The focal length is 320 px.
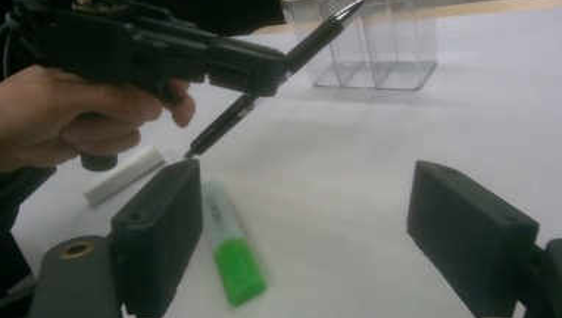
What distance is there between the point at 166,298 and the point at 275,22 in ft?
5.332

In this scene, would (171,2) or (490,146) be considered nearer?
(490,146)

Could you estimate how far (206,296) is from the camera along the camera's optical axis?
0.209 m

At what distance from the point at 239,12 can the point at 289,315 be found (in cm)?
161.4

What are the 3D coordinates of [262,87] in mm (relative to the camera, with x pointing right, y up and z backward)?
(-11, 41, -184)

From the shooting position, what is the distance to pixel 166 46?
15.8cm

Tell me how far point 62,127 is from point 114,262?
6.53 inches

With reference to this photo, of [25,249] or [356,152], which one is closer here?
[356,152]

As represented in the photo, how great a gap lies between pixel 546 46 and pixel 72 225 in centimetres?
48.9

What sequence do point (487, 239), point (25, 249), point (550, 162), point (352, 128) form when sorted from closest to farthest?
point (487, 239) < point (550, 162) < point (352, 128) < point (25, 249)

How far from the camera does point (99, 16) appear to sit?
160 millimetres

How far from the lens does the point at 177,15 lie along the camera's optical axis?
138.9cm

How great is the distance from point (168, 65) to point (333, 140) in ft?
0.562

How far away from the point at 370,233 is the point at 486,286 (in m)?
0.137

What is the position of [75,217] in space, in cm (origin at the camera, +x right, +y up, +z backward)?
(-21.9, -6.2, -33.4)

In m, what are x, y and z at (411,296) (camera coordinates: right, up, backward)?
(0.069, -0.073, -0.169)

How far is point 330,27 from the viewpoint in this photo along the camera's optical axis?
0.177 m

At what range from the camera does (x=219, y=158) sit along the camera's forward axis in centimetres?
33.2

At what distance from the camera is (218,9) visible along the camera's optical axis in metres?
1.516

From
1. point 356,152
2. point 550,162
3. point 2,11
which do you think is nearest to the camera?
point 550,162

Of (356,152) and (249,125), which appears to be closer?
(356,152)

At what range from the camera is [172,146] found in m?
0.384

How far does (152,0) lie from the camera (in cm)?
129.7
